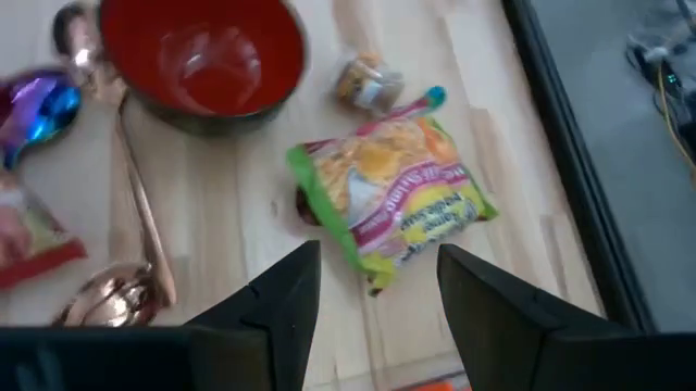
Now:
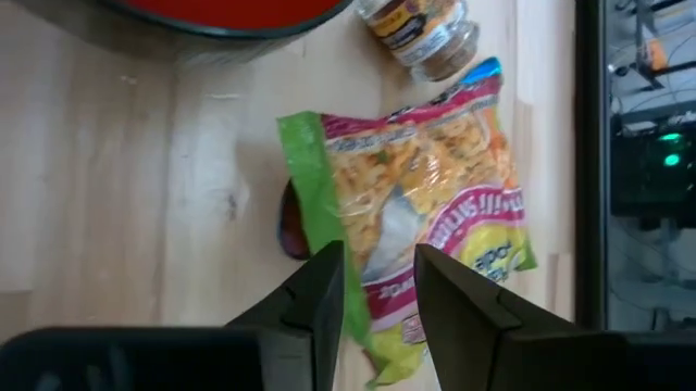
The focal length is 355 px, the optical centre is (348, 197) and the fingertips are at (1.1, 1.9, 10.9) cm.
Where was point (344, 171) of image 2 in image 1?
[321, 167]
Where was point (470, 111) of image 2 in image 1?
[402, 120]
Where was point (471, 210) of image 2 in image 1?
[416, 178]
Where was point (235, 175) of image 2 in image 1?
[273, 190]
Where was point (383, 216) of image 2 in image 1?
[349, 187]
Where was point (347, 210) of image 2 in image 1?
[327, 187]
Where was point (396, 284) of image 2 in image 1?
[367, 223]
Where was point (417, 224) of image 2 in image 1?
[373, 189]
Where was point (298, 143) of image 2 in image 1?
[296, 161]
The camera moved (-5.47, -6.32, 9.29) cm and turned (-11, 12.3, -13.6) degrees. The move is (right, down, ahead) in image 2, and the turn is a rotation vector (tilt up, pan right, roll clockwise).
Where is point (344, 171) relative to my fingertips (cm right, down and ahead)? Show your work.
Same point in image 1: (321, 167)
Lens distortion: small
With the camera's turn undone = (321, 167) rotated by (11, -12.3, 13.6) degrees = (257, 79)
Parallax in y = 79 - 171 = -92 px
Pixels from centre = 79 - 197 = -118 px
Depth = (focal length * move down - pixels from centre * move ahead) / parallax = (355 * (-6.32) - (-118) * 9.29) / (-92) = (-2243.6 - (-1096.22)) / (-92) = -1147.38 / (-92) = 12.5 cm
Right of the camera = (x - centre x) * depth / focal length = (344 - 348) * 12.5 / 355 = -0.1 cm
Down from the camera = (y - centre y) * depth / focal length = (171 - 197) * 12.5 / 355 = -0.9 cm
From the fingertips = (right, down, depth) - fingertips = (-0.1, -0.9, 12.5) - (1.1, 1.9, 10.9) = (-1.2, -2.8, 1.6) cm
Would closing now pinch that exact spot? no
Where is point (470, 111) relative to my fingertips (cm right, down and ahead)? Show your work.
Same point in image 1: (402, 120)
Lens distortion: small
With the camera's turn undone = (402, 120) rotated by (11, -12.3, 13.6) degrees = (352, 54)
Parallax in x = 352 - 470 = -118 px
Pixels from centre = 352 - 348 = 4 px
Depth = (focal length * move right - pixels from centre * move ahead) / parallax = (355 * (-5.47) - 4 * 9.29) / (-118) = (-1941.85 - 37.16) / (-118) = -1979.01 / (-118) = 16.8 cm
Right of the camera = (x - centre x) * depth / focal length = (470 - 348) * 16.8 / 355 = 5.8 cm
Down from the camera = (y - centre y) * depth / focal length = (111 - 197) * 16.8 / 355 = -4.1 cm
From the fingertips = (right, down, depth) - fingertips = (5.8, -4.1, 16.8) - (1.1, 1.9, 10.9) = (4.7, -6.0, 5.9) cm
Would closing now pinch that exact spot? no
